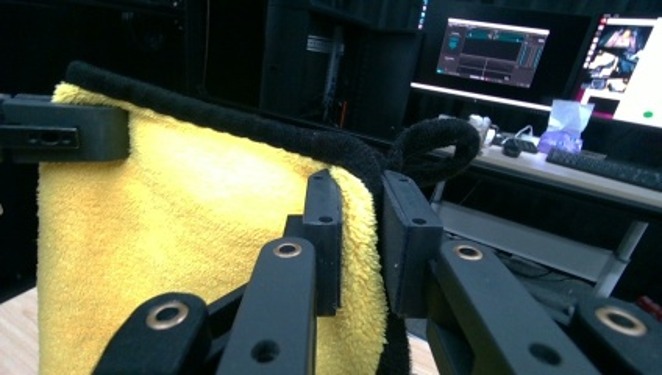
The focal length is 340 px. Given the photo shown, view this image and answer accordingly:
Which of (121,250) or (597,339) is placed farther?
(121,250)

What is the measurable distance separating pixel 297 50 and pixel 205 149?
56.48 inches

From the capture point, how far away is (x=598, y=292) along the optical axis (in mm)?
1358

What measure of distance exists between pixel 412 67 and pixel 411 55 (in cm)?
5.3

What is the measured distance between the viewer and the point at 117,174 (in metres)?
0.145

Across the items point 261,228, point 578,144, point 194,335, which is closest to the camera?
point 194,335

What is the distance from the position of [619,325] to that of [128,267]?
0.509 ft

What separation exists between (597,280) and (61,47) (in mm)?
2142

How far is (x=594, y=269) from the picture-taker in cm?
140.9

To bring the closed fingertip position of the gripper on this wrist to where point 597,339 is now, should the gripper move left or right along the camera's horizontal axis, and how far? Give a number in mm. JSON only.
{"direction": "right", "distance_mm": 32}

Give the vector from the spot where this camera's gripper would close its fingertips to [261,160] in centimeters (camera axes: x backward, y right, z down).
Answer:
(-0.8, -3.3, -1.6)

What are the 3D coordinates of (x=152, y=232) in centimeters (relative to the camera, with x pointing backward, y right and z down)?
(-13.3, -7.0, 1.8)

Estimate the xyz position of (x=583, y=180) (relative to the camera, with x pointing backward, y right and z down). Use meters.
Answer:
(-0.979, 0.735, -0.019)

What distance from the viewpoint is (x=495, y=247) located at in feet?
5.240

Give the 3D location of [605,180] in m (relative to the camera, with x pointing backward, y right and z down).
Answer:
(-1.016, 0.829, -0.020)

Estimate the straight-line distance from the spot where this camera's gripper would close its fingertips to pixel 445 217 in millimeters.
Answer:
1626

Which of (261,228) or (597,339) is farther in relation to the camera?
(261,228)

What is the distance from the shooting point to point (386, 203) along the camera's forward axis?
0.089 m

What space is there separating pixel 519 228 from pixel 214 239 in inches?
64.69

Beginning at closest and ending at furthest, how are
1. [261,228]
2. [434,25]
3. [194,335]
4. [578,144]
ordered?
[194,335]
[261,228]
[578,144]
[434,25]

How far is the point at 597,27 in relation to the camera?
3.949ft

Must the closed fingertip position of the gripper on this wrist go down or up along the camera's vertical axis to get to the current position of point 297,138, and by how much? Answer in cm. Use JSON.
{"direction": "up", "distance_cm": 2.3}

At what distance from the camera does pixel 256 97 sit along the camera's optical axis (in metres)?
1.383

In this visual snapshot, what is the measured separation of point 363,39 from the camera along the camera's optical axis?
1858mm

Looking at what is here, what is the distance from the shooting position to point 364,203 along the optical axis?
9.4 cm

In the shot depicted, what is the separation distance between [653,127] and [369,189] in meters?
1.552
